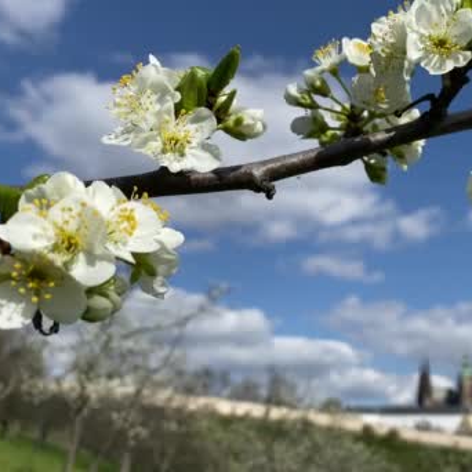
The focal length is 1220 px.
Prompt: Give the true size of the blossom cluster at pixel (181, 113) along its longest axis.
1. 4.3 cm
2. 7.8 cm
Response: 1

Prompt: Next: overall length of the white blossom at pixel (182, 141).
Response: 2.4 cm

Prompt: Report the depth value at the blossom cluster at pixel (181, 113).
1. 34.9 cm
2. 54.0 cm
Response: 1

